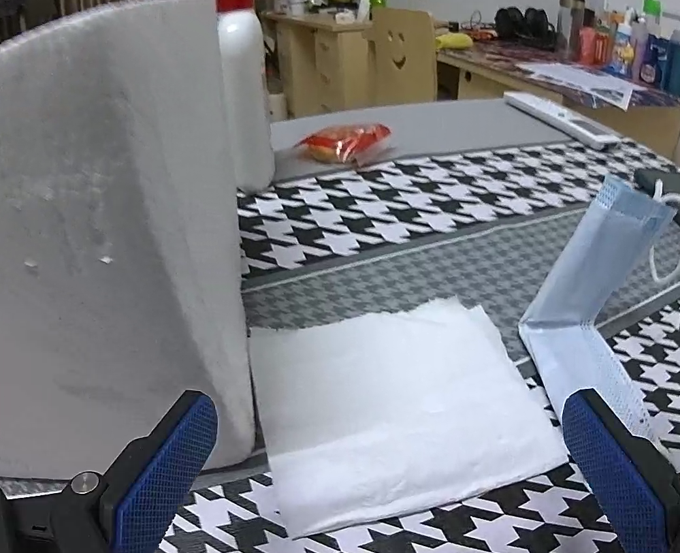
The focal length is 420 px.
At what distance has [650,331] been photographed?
0.193m

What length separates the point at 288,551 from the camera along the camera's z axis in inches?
5.06

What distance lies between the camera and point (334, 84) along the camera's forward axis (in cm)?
177.4

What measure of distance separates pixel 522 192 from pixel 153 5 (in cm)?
31.4

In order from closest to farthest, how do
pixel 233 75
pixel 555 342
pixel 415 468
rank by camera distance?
pixel 415 468
pixel 555 342
pixel 233 75

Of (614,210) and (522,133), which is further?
(522,133)

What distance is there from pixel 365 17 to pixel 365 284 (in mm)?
1789

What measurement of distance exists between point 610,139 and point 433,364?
1.259 feet

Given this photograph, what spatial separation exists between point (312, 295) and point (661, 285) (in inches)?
9.05

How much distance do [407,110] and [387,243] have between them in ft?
0.971

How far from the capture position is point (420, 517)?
0.136 metres

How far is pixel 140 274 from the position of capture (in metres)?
0.092

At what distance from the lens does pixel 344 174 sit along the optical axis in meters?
0.357

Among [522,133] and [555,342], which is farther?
[522,133]

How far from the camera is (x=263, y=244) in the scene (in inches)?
10.96

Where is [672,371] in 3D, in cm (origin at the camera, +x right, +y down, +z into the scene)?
(17.6, 5.3, 16.8)

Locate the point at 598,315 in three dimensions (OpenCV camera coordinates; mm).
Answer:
(147, 23, 207)

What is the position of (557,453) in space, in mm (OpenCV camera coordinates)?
(88, 75, 146)

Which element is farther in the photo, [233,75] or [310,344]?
[233,75]

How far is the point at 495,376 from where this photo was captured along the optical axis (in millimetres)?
180

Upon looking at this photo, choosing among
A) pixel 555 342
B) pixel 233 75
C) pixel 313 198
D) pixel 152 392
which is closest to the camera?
pixel 152 392

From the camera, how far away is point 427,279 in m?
0.241

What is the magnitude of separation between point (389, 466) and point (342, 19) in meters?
1.841
